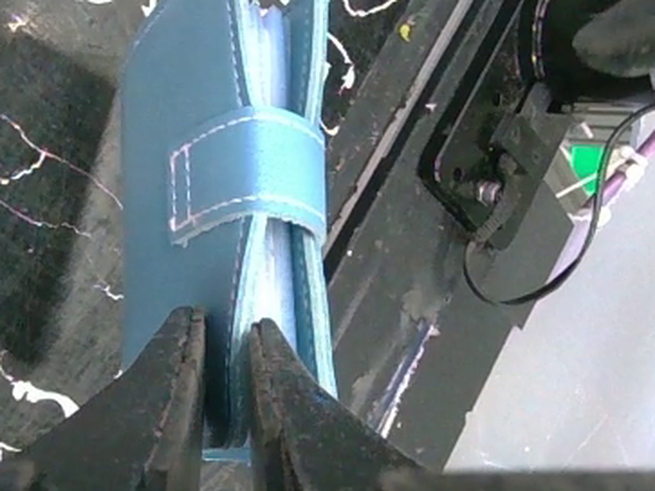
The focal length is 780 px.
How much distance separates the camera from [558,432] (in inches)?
17.56

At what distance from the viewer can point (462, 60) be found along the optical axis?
0.344m

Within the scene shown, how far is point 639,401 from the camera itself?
50.9 cm

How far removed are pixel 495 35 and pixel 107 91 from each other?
18.6 cm

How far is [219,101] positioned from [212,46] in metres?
0.011

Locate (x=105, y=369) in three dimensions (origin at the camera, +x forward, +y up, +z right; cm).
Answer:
(24.7, -4.0, -7.2)

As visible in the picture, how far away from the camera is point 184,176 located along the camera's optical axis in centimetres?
15.4

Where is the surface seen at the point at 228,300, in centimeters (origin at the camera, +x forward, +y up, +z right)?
(14.0, -1.0, -1.8)

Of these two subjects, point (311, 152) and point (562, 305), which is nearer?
point (311, 152)

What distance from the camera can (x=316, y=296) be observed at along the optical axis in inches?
5.90

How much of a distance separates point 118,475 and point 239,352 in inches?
2.57

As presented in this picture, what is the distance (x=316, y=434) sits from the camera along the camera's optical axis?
0.287 ft

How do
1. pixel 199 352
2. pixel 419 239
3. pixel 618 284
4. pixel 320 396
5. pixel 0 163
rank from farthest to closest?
pixel 618 284
pixel 419 239
pixel 0 163
pixel 199 352
pixel 320 396

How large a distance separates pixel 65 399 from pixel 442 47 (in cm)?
21.0

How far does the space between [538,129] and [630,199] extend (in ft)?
0.376

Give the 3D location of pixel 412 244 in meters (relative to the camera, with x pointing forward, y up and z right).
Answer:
(0.343, 0.001, 0.035)

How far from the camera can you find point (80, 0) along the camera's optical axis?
8.75 inches

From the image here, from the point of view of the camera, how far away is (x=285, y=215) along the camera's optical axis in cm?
14.5

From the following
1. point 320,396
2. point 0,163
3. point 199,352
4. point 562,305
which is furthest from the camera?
point 562,305

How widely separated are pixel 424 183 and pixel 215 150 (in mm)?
202

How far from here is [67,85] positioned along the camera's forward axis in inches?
8.80

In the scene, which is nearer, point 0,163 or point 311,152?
point 311,152

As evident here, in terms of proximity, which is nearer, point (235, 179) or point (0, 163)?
point (235, 179)
